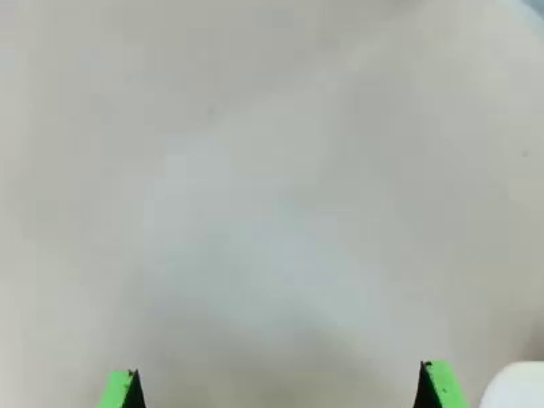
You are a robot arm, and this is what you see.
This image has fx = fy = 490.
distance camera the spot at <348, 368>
Estimated at 24.7 cm.
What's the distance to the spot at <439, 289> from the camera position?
About 26.3 cm.
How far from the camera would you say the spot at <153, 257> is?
Estimated at 24.2 cm.
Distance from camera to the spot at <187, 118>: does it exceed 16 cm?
Yep.
